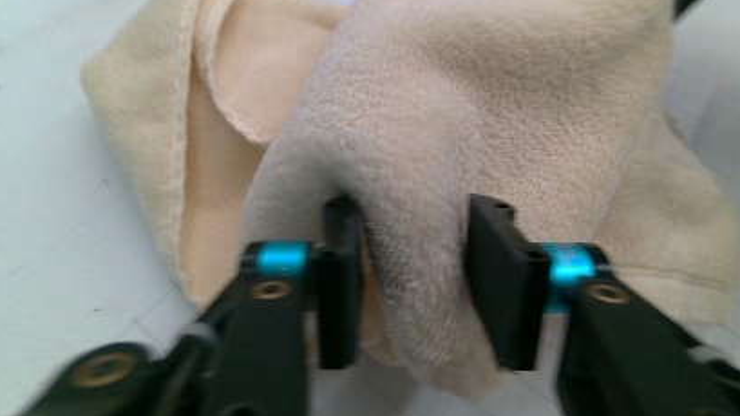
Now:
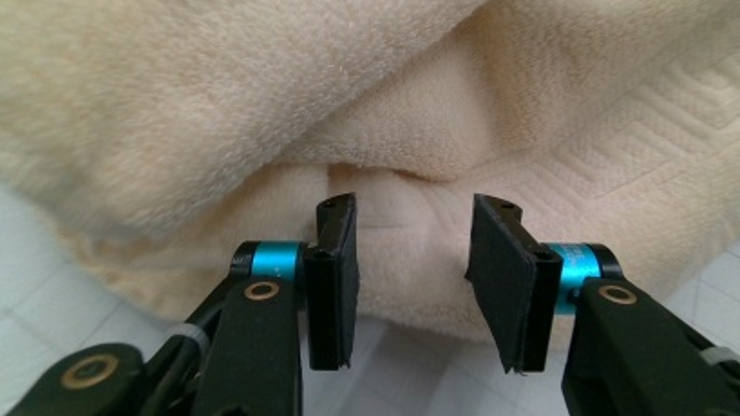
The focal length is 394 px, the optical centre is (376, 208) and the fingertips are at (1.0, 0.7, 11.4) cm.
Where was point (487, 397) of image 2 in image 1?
[467, 410]
